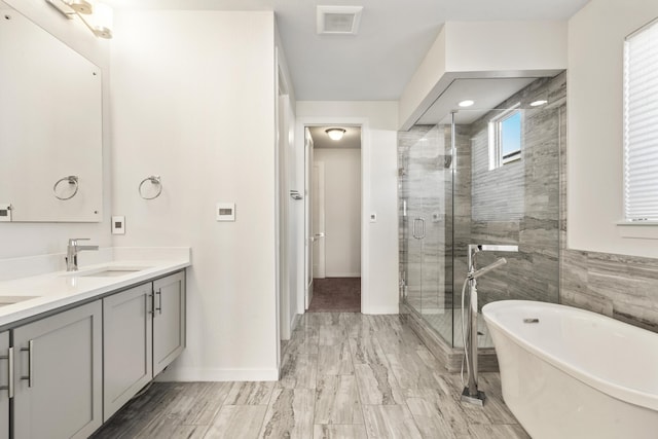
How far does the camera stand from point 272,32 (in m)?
2.06

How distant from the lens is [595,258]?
6.39 feet

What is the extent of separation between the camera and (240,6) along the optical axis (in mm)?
2010

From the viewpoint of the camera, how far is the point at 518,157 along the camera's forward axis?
2.63 meters

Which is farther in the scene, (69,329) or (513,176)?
(513,176)

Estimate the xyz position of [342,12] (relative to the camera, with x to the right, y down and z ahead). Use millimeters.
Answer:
(94, -1400, 2033)

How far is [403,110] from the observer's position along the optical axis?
3.37m

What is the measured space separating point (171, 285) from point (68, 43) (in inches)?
61.8

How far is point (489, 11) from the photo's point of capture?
2.05 meters

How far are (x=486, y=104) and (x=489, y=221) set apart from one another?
1.05m

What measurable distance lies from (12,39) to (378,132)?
3.03m

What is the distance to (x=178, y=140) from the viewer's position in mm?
2078

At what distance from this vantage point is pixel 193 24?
2070 mm

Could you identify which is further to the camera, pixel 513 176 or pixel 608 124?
pixel 513 176

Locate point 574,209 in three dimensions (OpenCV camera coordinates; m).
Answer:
(1.74, -0.07, 2.13)

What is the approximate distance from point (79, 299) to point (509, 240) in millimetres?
2993

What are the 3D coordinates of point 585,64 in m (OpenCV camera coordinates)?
(1.72, -1.04, 2.01)

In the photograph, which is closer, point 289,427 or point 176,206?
point 289,427

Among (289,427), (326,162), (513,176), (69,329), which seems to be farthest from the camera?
(326,162)

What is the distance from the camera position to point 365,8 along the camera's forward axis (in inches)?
80.0

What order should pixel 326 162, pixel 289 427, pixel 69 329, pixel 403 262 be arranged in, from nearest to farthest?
pixel 69 329
pixel 289 427
pixel 403 262
pixel 326 162

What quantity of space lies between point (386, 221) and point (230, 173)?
6.77 ft

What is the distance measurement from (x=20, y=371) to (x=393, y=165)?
338 cm
